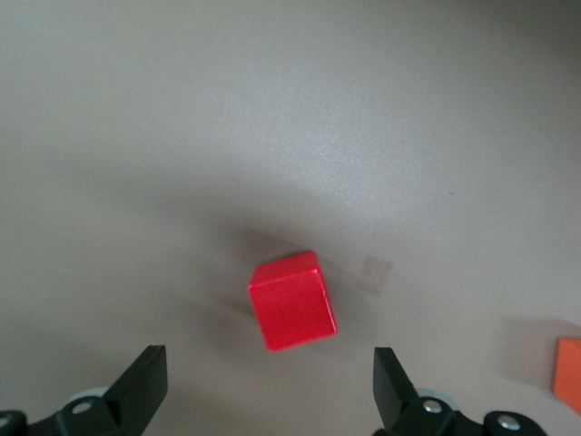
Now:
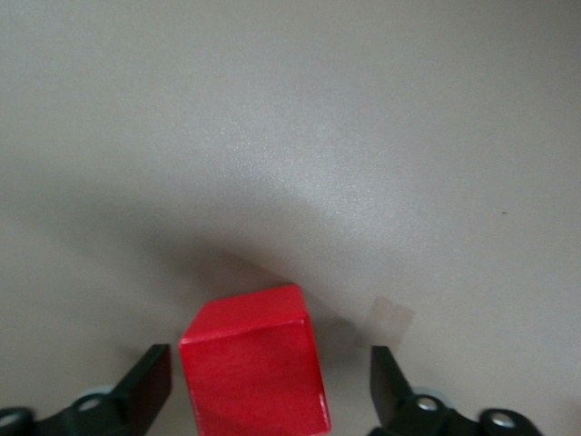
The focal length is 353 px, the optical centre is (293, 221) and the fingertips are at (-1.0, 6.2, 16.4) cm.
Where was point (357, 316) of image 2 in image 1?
[354, 269]
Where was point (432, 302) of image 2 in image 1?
[405, 256]
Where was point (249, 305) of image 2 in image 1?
[283, 263]
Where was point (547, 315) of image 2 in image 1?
[486, 261]
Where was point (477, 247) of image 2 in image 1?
[433, 218]
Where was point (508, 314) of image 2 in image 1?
[458, 262]
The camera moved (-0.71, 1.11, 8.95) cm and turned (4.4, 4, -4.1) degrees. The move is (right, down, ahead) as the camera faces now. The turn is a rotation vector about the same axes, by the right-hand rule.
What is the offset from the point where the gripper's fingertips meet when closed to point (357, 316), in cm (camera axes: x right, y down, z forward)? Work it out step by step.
Match in image 1: (354, 269)
Lens distortion: small
Corrected for the turn = (354, 269) rotated by (-4.4, -4, 4.1) degrees = (325, 300)
Parallax in x = 325 − 357 = -32 px
Pixels from centre = 325 − 293 = 32 px
Depth = (focal length × move right − pixels from centre × move ahead) / parallax = (353 × (-0.71) − 32 × 8.95) / (-32) = (-250.63 − 286.4) / (-32) = -537.03 / (-32) = 16.8 cm
Right of the camera = (x − centre x) × depth / focal length = (357 − 293) × 16.8 / 353 = 3.0 cm
Down from the camera = (y − centre y) × depth / focal length = (316 − 221) × 16.8 / 353 = 4.5 cm
From the fingertips = (right, down, depth) − fingertips = (3.0, 4.5, 16.8) − (-1.0, 6.2, 16.4) = (4.0, -1.7, 0.4) cm
Between the fingers? maybe
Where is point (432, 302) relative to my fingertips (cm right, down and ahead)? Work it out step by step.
Match in image 1: (405, 256)
Lens distortion: small
Corrected for the turn = (405, 256) rotated by (-4.4, -4, 4.1) degrees = (376, 290)
Parallax in x = 376 − 432 = -56 px
Pixels from centre = 376 − 293 = 83 px
Depth = (focal length × move right − pixels from centre × move ahead) / parallax = (353 × (-0.71) − 83 × 8.95) / (-56) = (-250.63 − 742.85) / (-56) = -993.48 / (-56) = 17.7 cm
Right of the camera = (x − centre x) × depth / focal length = (432 − 293) × 17.7 / 353 = 7.0 cm
Down from the camera = (y − centre y) × depth / focal length = (302 − 221) × 17.7 / 353 = 4.1 cm
From the fingertips = (right, down, depth) − fingertips = (7.0, 4.1, 17.7) − (-1.0, 6.2, 16.4) = (8.0, -2.1, 1.3) cm
Between the fingers? no
